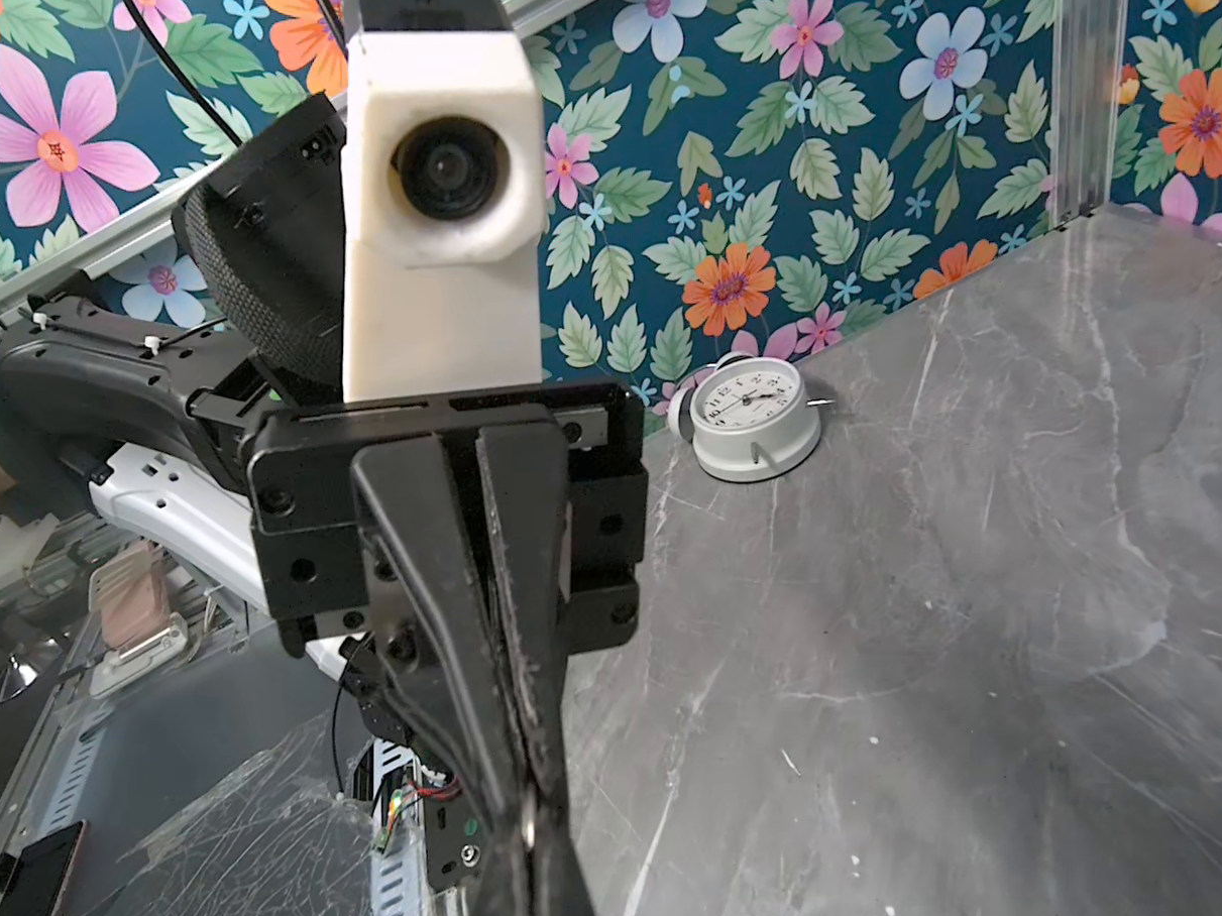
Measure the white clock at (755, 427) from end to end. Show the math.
Real span ≈ 11.7 cm
Edges: (715, 372), (787, 469)
Span in pixels = √((787 - 715)² + (469 - 372)²) = 121 px
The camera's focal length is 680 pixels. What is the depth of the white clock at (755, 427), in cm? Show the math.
Depth = focal length × real span / span in pixels = 680 × 11.7 / 121 = 65.8 cm
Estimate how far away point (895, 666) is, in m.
0.445
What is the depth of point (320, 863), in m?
0.510
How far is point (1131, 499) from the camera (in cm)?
46.0
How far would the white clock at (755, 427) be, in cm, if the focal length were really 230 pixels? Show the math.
Depth = focal length × real span / span in pixels = 230 × 11.7 / 121 = 22.2 cm
